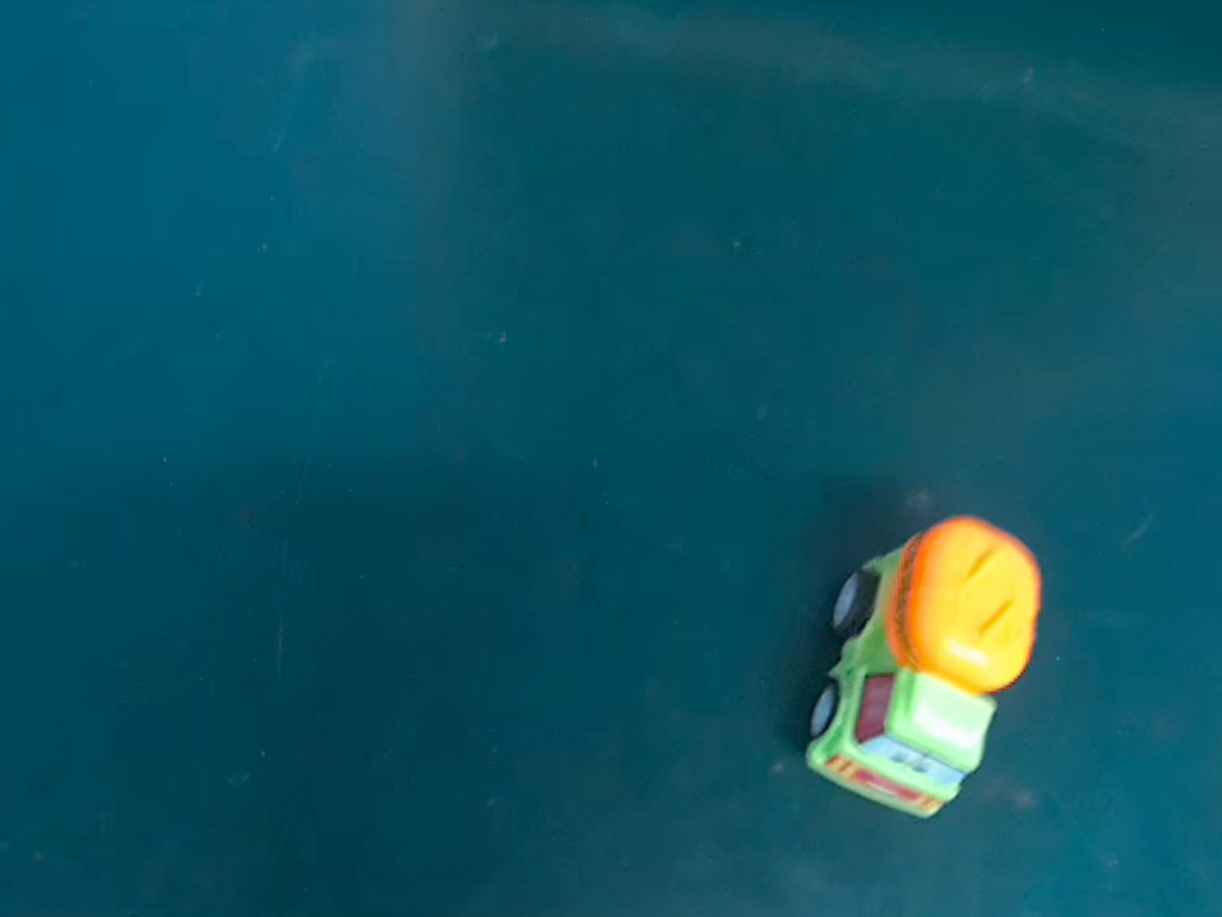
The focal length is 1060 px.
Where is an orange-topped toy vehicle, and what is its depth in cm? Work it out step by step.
Position in the image: (937, 612)
Endpoints: (856, 790), (982, 522)
Size in pixels = √((982 - 856)² + (790 - 522)²) = 296 px
True size ≈ 5.6 cm
Distance = focal length · true size / size in pixels = 1060 · 5.6 / 296 = 20.1 cm
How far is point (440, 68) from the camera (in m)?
0.257
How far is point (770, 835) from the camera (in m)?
0.212
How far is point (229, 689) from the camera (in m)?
0.201
